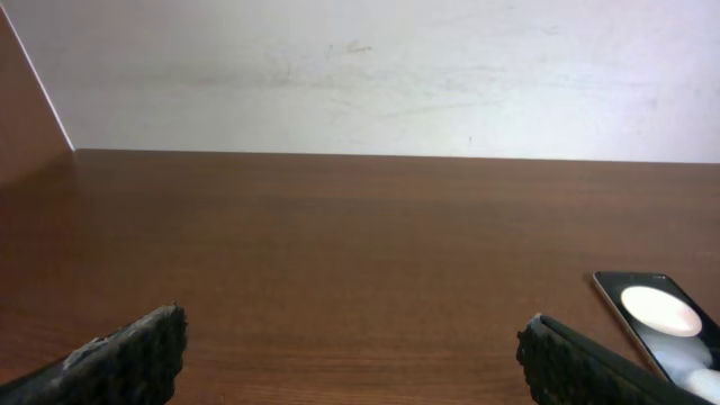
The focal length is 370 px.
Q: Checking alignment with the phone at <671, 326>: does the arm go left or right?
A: Right for the phone at <671, 326>.
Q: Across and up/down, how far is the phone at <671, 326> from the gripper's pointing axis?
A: It's 25.5 centimetres to the right and 14.9 centimetres down in the gripper's frame.
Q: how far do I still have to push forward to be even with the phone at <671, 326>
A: Estimated 15.2 centimetres.
